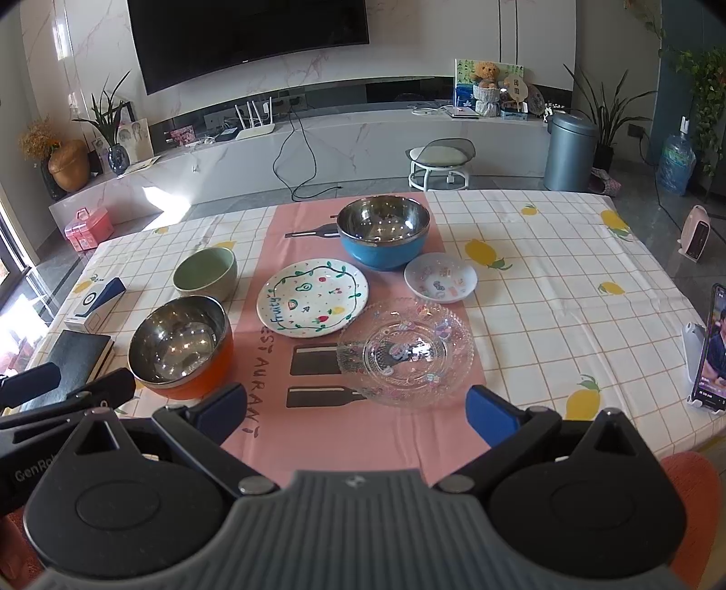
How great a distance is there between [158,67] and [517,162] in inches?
76.62

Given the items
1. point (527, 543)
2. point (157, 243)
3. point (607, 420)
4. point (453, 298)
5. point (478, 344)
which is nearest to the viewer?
point (527, 543)

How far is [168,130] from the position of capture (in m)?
1.57

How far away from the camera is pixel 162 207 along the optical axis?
1.66 meters

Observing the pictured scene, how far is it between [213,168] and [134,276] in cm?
122.7

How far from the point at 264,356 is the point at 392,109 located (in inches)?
64.33

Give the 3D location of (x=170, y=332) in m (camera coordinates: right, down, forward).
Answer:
(-0.222, 0.031, 0.360)

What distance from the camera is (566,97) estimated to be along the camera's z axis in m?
1.41

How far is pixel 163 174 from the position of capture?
1523 mm

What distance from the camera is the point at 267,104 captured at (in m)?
1.49

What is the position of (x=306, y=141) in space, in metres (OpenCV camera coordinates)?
(-0.240, -0.773, 1.463)

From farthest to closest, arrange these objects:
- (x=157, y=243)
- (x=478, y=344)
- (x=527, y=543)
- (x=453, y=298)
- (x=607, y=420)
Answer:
(x=157, y=243) → (x=453, y=298) → (x=478, y=344) → (x=607, y=420) → (x=527, y=543)

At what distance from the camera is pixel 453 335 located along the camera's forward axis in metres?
0.37

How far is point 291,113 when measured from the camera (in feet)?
5.09

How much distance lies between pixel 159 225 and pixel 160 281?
133.5 cm

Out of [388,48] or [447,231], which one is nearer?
[447,231]

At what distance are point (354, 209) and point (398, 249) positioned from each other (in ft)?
0.35

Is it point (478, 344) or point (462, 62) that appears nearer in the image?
point (478, 344)

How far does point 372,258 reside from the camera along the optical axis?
43.5 cm

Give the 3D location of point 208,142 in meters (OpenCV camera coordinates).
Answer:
(-0.782, -0.861, 1.523)

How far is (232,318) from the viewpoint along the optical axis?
43.5 centimetres

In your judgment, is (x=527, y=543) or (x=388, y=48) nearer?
(x=527, y=543)

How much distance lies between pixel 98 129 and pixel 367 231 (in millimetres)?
2155
